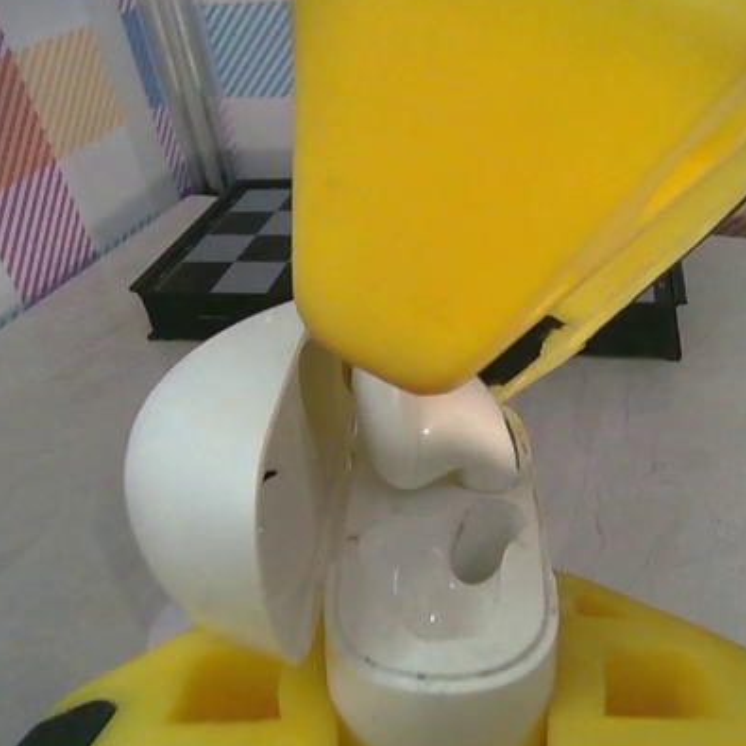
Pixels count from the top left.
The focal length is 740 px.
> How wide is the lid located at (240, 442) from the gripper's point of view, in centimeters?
about 2.1 centimeters
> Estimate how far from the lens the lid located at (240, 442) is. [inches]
about 2.2 inches
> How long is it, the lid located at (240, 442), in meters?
about 0.029 meters
